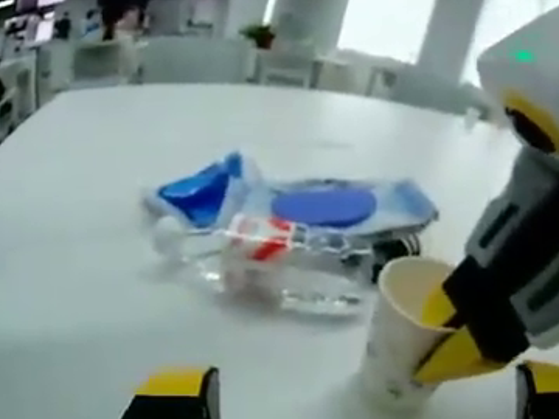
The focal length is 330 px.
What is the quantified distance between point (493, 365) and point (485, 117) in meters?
2.86

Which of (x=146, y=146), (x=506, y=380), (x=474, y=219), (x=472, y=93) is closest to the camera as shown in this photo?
(x=506, y=380)

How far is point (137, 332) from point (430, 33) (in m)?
3.52

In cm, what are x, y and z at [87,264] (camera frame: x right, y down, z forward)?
(-18.1, 4.6, 26.5)

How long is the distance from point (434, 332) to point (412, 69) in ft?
11.60

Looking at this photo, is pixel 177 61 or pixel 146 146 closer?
pixel 146 146

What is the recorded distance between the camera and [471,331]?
117 mm

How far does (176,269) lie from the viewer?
279 millimetres

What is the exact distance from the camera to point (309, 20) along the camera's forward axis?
15.950 feet

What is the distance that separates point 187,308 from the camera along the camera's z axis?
0.24 meters

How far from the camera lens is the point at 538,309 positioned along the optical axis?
93 millimetres

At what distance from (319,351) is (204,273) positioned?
0.12 metres

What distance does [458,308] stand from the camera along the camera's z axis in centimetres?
13.1

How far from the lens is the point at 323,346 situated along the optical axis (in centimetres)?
22.2

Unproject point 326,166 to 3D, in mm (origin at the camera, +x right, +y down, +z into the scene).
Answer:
(75, -68, 523)

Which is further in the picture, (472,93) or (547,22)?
(472,93)

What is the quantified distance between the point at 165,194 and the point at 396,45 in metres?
3.68

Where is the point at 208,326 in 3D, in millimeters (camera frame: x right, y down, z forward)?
(-55, 84, 229)

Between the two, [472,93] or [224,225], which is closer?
[224,225]

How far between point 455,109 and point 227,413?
308.1 cm

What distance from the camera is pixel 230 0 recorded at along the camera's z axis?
4750 mm

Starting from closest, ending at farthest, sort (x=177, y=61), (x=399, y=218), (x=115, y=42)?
(x=399, y=218) < (x=177, y=61) < (x=115, y=42)

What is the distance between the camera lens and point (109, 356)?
19.2cm
